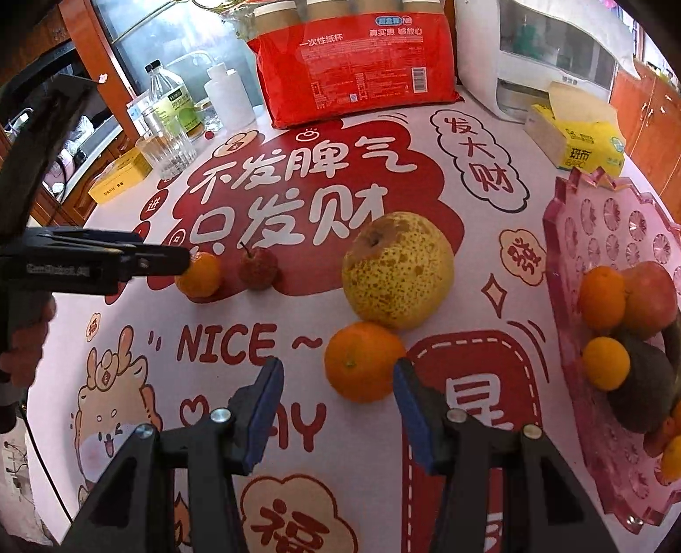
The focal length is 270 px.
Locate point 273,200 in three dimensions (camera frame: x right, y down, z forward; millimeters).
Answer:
(-68, -79, 264)

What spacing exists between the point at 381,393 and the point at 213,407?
122 millimetres

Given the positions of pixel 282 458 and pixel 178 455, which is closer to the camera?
pixel 178 455

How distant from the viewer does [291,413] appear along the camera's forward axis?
0.154 meters

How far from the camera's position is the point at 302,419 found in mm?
151

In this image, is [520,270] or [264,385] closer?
[264,385]

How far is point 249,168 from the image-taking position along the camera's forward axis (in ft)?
1.011

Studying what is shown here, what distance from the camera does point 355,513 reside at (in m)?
0.113

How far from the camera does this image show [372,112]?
342 mm

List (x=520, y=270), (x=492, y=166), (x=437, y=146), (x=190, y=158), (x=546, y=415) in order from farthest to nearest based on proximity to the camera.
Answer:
(x=190, y=158) → (x=437, y=146) → (x=492, y=166) → (x=520, y=270) → (x=546, y=415)

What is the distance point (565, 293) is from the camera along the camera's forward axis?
0.313ft

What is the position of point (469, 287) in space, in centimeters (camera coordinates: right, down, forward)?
(9.3, 0.7, 17.9)

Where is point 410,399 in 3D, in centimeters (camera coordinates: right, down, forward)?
(2.6, 4.4, 8.9)

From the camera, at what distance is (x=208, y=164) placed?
13.64 inches

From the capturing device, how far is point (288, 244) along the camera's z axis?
22.7 cm

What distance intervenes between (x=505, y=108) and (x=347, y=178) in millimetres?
277

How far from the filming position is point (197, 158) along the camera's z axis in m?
0.370

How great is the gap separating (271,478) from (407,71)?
462 millimetres

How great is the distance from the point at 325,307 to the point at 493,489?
172 millimetres

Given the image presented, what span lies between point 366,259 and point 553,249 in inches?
4.08

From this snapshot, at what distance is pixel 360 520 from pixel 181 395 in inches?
6.26

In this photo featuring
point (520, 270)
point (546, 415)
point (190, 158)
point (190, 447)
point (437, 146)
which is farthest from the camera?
point (190, 158)

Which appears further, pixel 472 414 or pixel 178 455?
pixel 472 414
